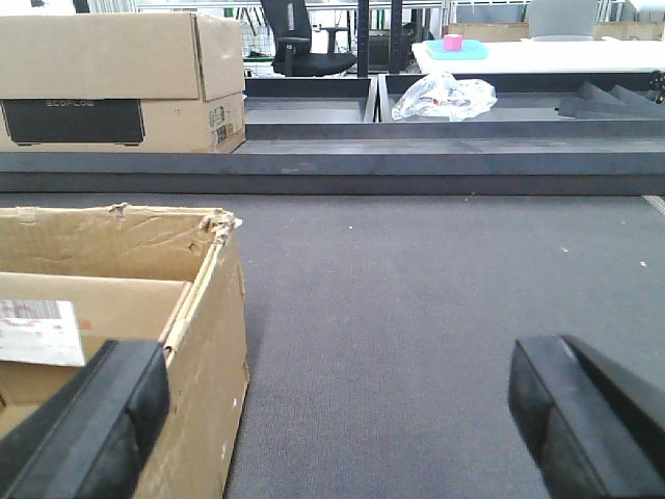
In this image, the depth of the table seen at (436,311) is roughly 61 centimetres.
In this image, the depth of the surface at (641,188) is roughly 86 centimetres.
In this image, the depth of the surface at (194,228) is roughly 43 centimetres.
In this image, the depth of the surface at (185,280) is roughly 45 centimetres.
In this image, the depth of the surface at (341,322) is roughly 60 centimetres.
In this image, the depth of the surface at (75,114) is roughly 87 centimetres.
The camera sees the surface at (516,389) at a depth of 10 centimetres.
